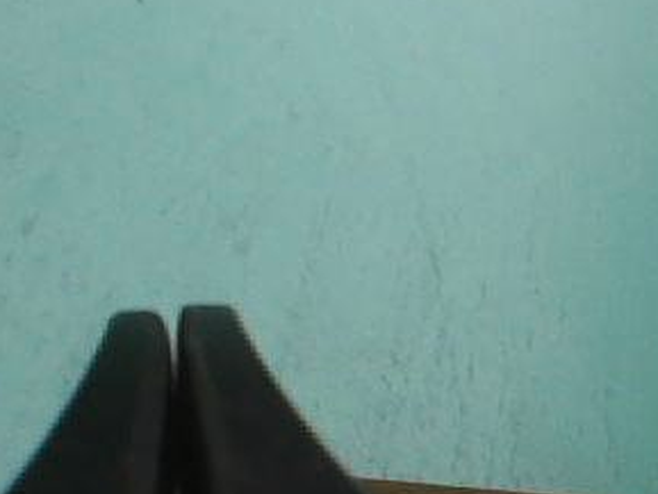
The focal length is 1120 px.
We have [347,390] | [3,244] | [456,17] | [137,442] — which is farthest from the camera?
[456,17]

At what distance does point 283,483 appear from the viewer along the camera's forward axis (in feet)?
0.280

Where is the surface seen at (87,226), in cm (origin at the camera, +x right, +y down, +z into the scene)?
(-6.5, -0.5, 30.2)

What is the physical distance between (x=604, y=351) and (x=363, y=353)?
0.136 m

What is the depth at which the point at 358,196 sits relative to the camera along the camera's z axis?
0.386 metres

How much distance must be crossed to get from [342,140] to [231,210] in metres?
0.062

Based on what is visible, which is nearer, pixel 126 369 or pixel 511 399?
pixel 126 369

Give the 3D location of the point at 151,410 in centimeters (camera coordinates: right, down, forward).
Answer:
(-1.5, 1.4, 9.6)

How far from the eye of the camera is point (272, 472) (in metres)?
0.087

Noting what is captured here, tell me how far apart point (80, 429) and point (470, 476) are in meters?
0.314

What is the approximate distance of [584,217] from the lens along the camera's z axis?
48.2 centimetres

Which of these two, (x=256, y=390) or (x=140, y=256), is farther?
(x=140, y=256)

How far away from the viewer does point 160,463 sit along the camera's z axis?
93mm

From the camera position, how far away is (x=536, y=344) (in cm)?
43.8

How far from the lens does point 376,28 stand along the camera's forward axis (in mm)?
414

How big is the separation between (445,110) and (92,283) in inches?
7.12

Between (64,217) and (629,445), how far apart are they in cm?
26.0

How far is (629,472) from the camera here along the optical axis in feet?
1.512

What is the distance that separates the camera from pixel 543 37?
1.626 feet

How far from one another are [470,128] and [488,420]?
0.108 metres

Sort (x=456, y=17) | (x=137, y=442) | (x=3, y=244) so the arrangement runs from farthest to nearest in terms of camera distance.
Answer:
(x=456, y=17) → (x=3, y=244) → (x=137, y=442)

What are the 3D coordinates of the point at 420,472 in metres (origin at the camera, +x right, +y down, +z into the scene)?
(0.027, 0.070, 0.377)

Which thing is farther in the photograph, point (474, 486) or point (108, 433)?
point (474, 486)
